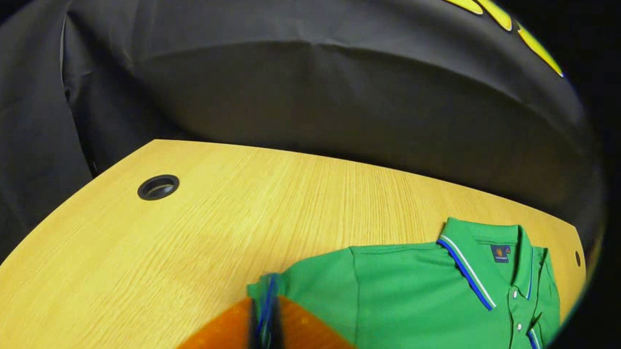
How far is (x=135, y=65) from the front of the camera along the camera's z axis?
0.932 feet

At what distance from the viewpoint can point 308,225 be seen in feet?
0.68

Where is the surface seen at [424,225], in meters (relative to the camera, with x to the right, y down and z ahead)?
(0.128, 0.057, 0.227)

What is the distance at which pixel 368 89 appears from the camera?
0.28m

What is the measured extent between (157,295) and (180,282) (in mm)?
21

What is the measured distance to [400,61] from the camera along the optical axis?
0.831ft

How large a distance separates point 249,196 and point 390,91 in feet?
0.77

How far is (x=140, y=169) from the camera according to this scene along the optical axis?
250 mm

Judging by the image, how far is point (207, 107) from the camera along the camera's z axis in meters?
0.33

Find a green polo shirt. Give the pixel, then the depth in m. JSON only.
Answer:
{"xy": [420, 307], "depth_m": 0.132}

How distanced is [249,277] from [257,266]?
1.2 centimetres

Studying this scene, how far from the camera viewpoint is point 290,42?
10.39 inches

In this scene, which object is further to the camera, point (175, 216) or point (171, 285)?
point (175, 216)

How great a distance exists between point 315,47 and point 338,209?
23.5 cm

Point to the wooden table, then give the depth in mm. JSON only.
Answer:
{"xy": [130, 270], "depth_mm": 121}

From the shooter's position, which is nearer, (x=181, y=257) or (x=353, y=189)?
(x=181, y=257)

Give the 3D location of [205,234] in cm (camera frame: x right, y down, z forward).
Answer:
(-8.7, 5.6, 17.2)

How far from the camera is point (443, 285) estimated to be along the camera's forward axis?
151mm

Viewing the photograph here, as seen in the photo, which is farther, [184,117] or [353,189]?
[184,117]
